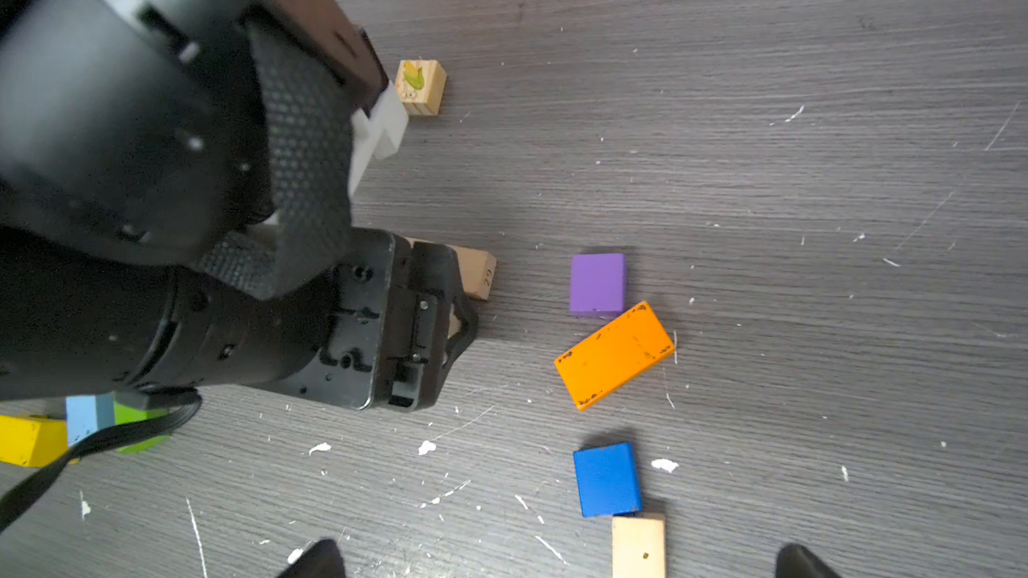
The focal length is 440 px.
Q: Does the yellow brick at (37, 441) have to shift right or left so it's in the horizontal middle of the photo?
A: right
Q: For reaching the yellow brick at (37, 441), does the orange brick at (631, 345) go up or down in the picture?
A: down
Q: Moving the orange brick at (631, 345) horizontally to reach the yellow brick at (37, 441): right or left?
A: left
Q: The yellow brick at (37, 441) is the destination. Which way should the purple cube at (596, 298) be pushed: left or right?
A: left
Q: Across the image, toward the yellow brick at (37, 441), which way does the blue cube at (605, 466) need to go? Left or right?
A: left
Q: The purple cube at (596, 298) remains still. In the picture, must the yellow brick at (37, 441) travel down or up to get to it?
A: up
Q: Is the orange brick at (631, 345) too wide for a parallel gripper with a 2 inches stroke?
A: no
